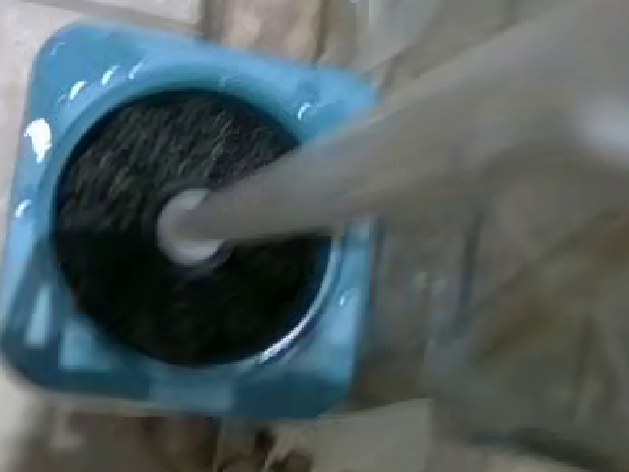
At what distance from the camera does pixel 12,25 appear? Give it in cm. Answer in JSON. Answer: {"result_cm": 44.6}
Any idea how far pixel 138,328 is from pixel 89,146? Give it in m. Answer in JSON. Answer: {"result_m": 0.052}
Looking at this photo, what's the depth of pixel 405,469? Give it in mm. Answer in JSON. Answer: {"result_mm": 269}
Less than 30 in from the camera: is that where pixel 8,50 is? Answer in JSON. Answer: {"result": true}
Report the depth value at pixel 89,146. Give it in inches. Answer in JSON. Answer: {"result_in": 11.0}
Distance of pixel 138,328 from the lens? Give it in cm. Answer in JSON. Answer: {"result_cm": 28.4}
